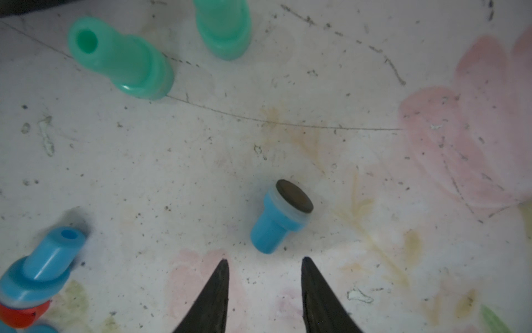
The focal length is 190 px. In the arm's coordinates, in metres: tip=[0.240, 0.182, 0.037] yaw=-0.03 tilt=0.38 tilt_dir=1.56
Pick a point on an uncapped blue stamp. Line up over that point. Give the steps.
Uncapped blue stamp: pixel (280, 217)
Spot straight below the gripper: (264, 259)
Gap right in the image ≈ 0.007 m
Gap up in the image ≈ 0.026 m
Image right, in the arm's axes = (cos(yaw), sin(yaw)) = (cos(-0.03), sin(-0.03)) = (1.000, -0.030)
Image up, in the arm's axes = (-sin(yaw), cos(yaw)) = (0.030, 1.000)
Move = gap right × image right + gap up × image up = 0.007 × (1.000, -0.030) + 0.026 × (0.030, 1.000) = (0.008, 0.026) m
Target = tip + move = (0.240, 0.182) + (0.008, 0.026) = (0.248, 0.208) m
Distance to move = √(0.008² + 0.026²) = 0.027 m
Lined up to begin with (within 0.02 m)? 0.027 ≥ 0.02, so no
